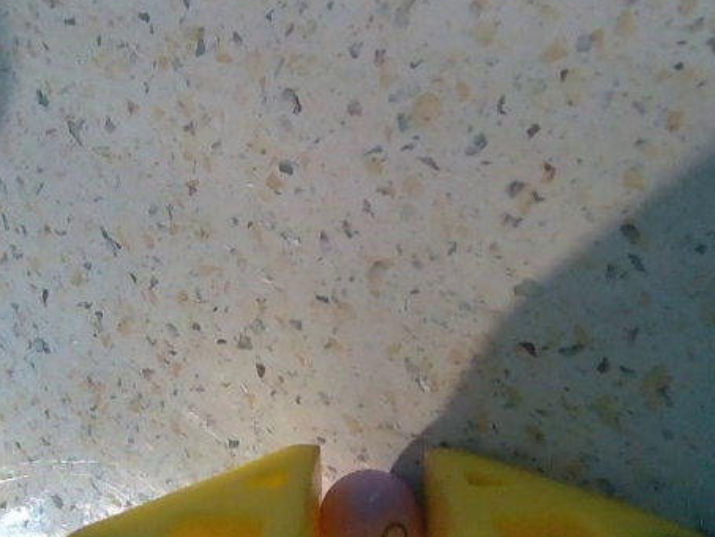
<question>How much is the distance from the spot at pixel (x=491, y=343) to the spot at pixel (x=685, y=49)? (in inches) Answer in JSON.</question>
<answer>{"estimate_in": 1.7}</answer>
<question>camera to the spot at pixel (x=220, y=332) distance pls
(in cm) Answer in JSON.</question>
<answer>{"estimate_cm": 11.2}</answer>
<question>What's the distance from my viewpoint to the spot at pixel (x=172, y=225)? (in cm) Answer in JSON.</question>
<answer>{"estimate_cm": 11.4}</answer>
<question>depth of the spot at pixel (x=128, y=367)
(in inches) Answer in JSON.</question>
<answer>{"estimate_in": 4.9}</answer>
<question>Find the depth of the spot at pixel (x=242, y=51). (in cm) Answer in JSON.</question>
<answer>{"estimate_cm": 10.1}</answer>
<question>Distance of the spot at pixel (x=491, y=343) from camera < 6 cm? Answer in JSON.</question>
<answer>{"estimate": false}</answer>
